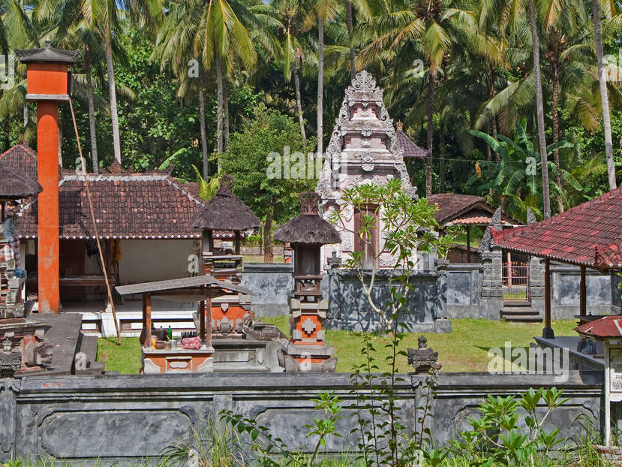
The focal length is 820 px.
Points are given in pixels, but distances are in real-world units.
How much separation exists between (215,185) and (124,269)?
9718mm

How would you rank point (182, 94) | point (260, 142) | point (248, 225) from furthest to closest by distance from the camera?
1. point (182, 94)
2. point (260, 142)
3. point (248, 225)

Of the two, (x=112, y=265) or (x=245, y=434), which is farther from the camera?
(x=112, y=265)

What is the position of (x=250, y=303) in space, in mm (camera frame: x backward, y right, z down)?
(-22207, -1643, 1890)

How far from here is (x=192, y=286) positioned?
1519cm

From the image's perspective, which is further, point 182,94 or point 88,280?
point 182,94

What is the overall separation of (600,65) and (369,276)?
991 centimetres

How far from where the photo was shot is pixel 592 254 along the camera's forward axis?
13641 mm

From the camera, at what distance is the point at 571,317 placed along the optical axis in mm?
24419

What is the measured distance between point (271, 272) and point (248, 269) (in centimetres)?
67

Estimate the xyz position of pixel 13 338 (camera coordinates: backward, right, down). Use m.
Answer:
(-13.16, -4.77, 1.68)

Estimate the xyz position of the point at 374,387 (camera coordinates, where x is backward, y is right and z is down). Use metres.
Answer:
(-7.41, 0.57, 1.38)

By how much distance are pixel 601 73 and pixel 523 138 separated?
10.2 metres

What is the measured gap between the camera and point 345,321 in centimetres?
2296

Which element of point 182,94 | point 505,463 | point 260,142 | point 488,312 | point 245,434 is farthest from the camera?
point 182,94

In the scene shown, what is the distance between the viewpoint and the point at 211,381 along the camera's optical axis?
8796 millimetres

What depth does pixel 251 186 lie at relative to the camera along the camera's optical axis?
1405 inches

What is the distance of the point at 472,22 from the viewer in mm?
35458

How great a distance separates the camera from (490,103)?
124 feet

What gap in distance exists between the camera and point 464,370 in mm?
17958

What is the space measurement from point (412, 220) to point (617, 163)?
20.8m

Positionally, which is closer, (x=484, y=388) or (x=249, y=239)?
(x=484, y=388)

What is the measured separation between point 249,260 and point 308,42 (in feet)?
59.7
